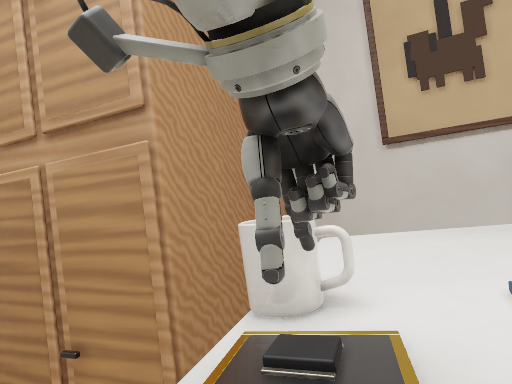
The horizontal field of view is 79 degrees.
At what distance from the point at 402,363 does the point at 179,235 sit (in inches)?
24.77

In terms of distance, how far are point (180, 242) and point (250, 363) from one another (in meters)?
0.569

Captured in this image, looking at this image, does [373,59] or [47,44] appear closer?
[47,44]

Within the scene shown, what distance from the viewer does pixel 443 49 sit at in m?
1.556

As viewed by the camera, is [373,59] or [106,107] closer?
[106,107]

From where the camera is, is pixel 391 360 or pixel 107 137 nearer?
pixel 391 360

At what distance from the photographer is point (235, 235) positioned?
105.2 cm

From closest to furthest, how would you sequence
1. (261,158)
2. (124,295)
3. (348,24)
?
1. (261,158)
2. (124,295)
3. (348,24)

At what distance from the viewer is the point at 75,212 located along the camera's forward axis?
2.613ft

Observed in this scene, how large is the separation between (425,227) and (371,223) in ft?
0.875

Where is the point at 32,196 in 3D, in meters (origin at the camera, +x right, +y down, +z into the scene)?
(-0.616, 0.012, 0.856)

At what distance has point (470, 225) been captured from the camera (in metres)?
1.564

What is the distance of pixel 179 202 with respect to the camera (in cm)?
77.8

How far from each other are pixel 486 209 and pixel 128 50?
6.038 feet

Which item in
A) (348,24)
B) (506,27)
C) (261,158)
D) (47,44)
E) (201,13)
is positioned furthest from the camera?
(348,24)

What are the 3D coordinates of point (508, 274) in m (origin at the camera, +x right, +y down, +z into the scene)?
(0.287, 0.094, 0.354)

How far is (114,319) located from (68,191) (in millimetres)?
345

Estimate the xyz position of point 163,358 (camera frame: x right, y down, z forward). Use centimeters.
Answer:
(-21.1, 38.0, 70.9)

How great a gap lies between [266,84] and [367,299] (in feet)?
0.891

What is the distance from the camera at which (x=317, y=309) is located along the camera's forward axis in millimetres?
321

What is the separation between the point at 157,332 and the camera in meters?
0.711

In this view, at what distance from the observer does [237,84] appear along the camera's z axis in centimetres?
15.4

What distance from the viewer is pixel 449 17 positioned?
154.4cm
